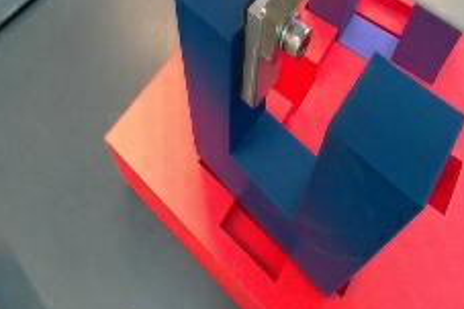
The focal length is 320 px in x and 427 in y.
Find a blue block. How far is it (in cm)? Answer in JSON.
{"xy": [387, 148], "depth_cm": 10.0}
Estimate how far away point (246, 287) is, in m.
0.18
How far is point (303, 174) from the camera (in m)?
0.17
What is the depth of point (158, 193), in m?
0.20
